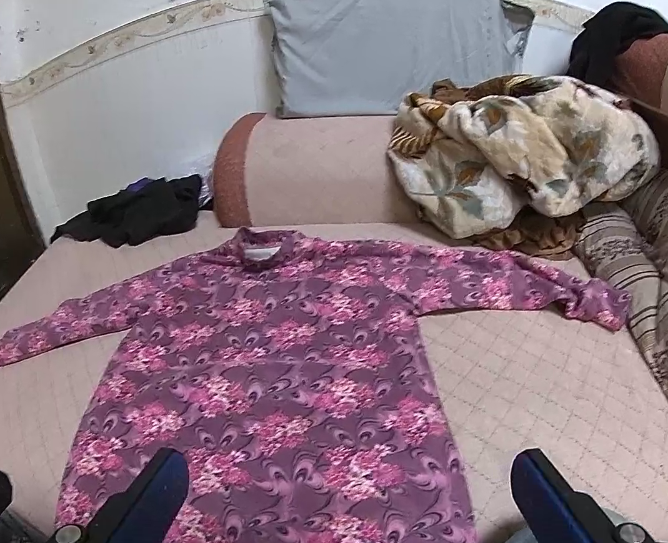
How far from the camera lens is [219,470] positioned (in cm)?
33.5

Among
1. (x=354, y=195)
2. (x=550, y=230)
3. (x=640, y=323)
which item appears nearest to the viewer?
(x=640, y=323)

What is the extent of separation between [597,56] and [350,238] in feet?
2.856

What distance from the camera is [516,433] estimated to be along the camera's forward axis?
38.2 cm

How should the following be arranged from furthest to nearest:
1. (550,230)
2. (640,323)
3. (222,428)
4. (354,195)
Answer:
(354,195)
(550,230)
(640,323)
(222,428)

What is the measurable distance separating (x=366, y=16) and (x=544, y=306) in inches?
31.33

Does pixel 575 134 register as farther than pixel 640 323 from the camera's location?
Yes

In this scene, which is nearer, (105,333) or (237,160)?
(105,333)

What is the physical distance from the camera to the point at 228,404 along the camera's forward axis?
1.331 feet

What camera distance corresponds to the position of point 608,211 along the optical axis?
0.709m

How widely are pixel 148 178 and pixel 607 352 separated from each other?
1.332 metres

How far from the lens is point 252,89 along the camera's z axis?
1.021m

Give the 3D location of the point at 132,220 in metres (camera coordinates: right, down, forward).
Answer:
(-0.463, -0.133, 0.804)

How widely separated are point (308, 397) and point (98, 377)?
13.37 inches

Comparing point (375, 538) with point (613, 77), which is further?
point (613, 77)

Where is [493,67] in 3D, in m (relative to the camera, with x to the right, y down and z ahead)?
(0.405, -0.561, 0.859)

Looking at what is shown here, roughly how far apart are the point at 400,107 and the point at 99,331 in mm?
780

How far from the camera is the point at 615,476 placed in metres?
0.311

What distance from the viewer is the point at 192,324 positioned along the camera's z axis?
21.43 inches

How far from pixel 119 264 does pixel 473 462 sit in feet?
2.572

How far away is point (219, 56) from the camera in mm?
968

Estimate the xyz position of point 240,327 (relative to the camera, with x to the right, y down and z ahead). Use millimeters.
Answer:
(-129, 75, 520)

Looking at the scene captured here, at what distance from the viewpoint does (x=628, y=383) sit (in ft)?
1.390
